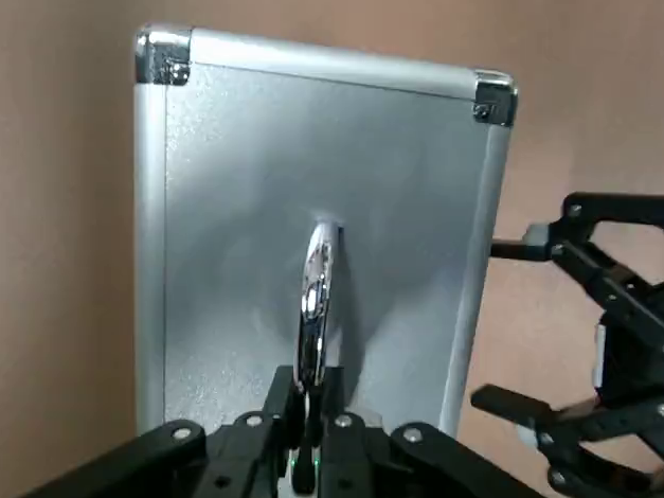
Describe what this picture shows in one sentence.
A black gripper is at a shiny metal handle on a silver, metal-edged panel, with another black gripper at the right and a plain brownish surface behind.
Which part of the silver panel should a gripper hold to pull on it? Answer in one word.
Handle
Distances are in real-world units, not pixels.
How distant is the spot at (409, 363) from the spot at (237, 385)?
About 7.5 centimetres.
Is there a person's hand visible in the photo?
No, there is no person's hand in view.
